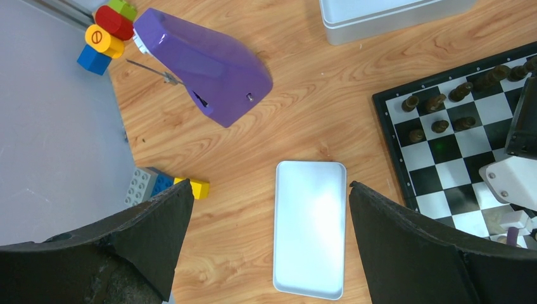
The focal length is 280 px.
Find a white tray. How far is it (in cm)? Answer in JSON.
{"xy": [308, 272], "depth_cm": 39.2}
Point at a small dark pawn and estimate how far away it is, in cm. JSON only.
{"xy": [465, 123], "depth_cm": 31.2}
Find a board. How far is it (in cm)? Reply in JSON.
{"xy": [439, 163], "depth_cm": 33.8}
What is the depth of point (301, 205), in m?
0.40
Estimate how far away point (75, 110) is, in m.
0.46
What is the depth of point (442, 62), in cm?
35.6
